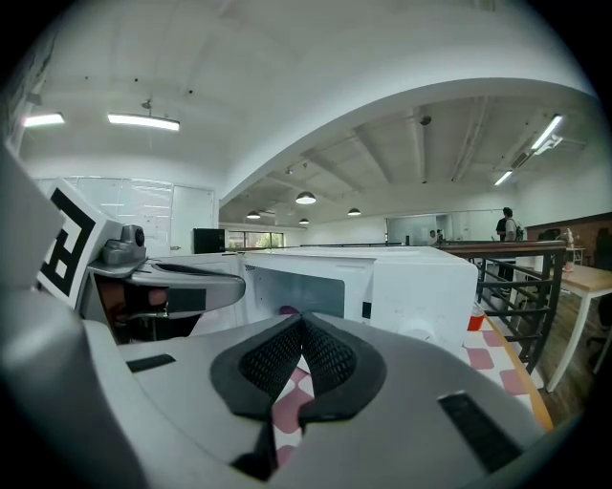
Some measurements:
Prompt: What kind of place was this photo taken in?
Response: It was taken indoors, in a large room with white walls and a high white ceiling.

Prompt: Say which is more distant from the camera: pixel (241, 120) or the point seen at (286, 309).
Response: Pixel (241, 120).

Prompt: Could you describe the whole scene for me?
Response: A gripper with black textured fingers is held in front of a white microwave with its door open, on a table with a pink and white checkered cloth. Behind it is a bright, spacious room with white walls, ceiling lights and a dark railing. A person stands in the background on the right, near a wooden table.

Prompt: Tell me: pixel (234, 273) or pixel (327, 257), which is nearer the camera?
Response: Pixel (327, 257).

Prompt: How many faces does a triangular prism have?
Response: A triangular prism has five faces: two triangles and three quadrilaterals.

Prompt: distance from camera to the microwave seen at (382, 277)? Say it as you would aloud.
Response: Thirteen centimetres.

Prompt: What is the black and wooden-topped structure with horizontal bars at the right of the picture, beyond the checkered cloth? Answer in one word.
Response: Railing

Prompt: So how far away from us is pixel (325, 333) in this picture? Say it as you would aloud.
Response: Eight centimetres.

